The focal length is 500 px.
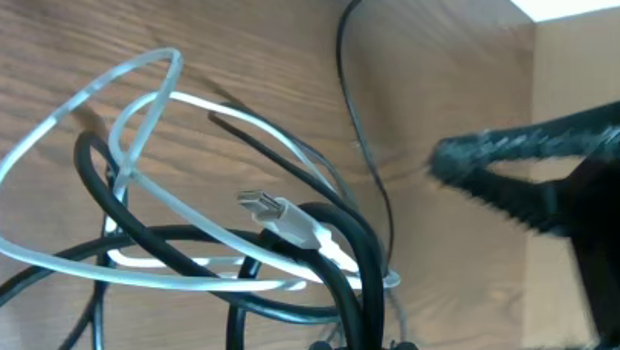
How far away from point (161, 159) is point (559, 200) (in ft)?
0.963

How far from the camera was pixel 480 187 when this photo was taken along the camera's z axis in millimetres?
178

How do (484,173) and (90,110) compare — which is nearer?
(484,173)

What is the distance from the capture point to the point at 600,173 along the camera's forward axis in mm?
174

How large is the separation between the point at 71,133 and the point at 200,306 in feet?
0.543

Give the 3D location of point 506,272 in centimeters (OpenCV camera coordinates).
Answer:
(35.8, 17.8, 86.6)

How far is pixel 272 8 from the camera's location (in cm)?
46.8

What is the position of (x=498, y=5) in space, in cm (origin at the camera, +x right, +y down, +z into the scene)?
(32.2, -29.0, 82.5)

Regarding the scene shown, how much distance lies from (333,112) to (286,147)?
79mm

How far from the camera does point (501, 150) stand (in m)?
0.162

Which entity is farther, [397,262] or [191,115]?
[397,262]

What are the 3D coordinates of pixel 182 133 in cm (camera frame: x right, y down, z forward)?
(-9.8, -3.2, 40.4)

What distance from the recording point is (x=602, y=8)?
85.8 centimetres

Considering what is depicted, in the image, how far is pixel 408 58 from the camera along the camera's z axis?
630mm

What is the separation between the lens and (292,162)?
1.590 ft

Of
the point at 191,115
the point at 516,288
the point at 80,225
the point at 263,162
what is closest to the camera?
the point at 80,225

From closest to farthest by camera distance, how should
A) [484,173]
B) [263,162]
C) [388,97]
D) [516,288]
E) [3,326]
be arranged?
[484,173] < [3,326] < [263,162] < [388,97] < [516,288]

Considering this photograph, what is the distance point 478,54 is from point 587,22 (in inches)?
10.90

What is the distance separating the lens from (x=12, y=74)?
32.2cm

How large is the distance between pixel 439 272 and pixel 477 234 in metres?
0.132

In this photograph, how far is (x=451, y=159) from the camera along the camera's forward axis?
16.8 cm

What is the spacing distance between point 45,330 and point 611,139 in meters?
0.342

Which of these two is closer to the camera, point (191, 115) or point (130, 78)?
point (130, 78)
